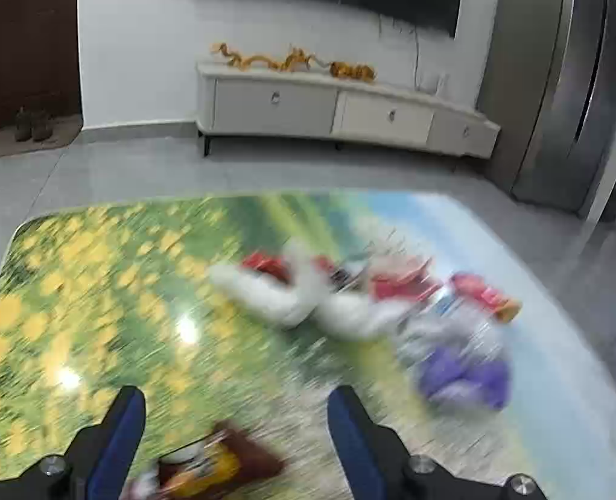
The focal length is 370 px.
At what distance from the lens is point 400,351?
0.900 ft

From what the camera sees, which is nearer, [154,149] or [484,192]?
[154,149]

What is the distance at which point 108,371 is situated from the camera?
20.6cm

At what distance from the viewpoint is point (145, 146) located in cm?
168.5

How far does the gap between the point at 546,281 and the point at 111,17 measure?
2317 millimetres

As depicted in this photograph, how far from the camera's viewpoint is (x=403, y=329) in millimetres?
272

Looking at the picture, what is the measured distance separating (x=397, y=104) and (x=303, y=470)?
6.360 ft

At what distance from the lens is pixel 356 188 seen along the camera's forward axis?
5.449ft

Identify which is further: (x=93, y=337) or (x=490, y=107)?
(x=490, y=107)

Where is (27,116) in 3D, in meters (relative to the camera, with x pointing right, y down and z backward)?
(-1.603, -0.874, -1.645)

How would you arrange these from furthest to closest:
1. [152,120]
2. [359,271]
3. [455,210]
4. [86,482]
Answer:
1. [152,120]
2. [455,210]
3. [359,271]
4. [86,482]

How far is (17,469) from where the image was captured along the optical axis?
0.133 meters

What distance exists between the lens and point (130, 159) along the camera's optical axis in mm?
1546

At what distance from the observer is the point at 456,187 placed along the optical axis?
1999 mm

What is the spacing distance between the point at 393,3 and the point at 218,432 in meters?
2.184

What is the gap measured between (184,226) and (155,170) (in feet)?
4.236

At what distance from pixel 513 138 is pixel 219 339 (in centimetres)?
242.9

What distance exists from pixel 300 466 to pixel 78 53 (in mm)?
1985

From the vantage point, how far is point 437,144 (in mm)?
2066

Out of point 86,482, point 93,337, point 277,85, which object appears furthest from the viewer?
point 277,85

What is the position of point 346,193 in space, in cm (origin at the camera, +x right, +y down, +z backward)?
(5.0, -7.2, -47.0)

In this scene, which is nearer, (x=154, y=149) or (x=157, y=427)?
(x=157, y=427)

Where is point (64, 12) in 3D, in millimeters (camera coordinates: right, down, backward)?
(-1389, -1572, -1591)
